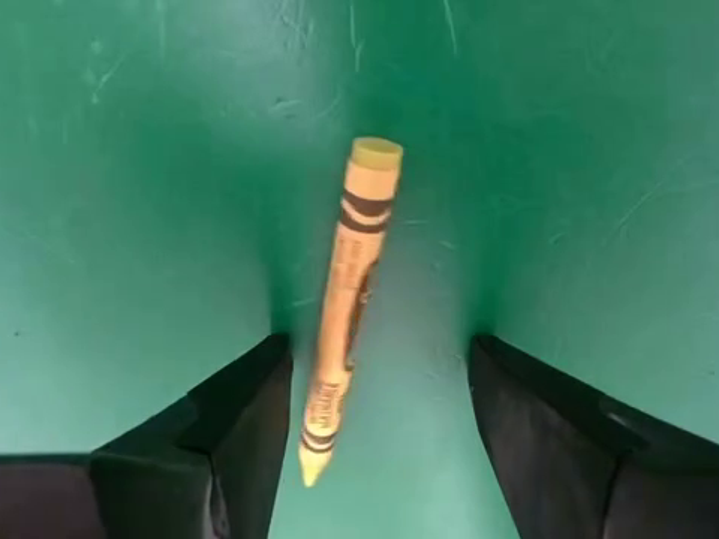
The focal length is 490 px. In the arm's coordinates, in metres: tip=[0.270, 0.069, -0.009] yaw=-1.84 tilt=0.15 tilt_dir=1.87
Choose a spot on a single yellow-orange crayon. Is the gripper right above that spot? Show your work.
Single yellow-orange crayon: pixel (346, 313)
Spot straight below the gripper: (380, 358)
Offset right in the picture ≈ -0.008 m
Offset up in the picture ≈ 0.013 m
Picture right, in the arm's axes = (cos(yaw), sin(yaw)) = (cos(-1.84), sin(-1.84)) = (-0.266, -0.964)
Picture up, in the arm's axes = (-sin(yaw), cos(yaw)) = (0.964, -0.266)
Move = offset right × picture right + offset up × picture up = -0.008 × (-0.266, -0.964) + 0.013 × (0.964, -0.266) = (0.015, 0.004) m
Target = tip + move = (0.270, 0.069) + (0.015, 0.004) = (0.285, 0.073) m
Length of the move = √(0.015² + 0.004²) = 0.016 m
Lined up (within 0.02 m)? 0.016 < 0.02, so yes
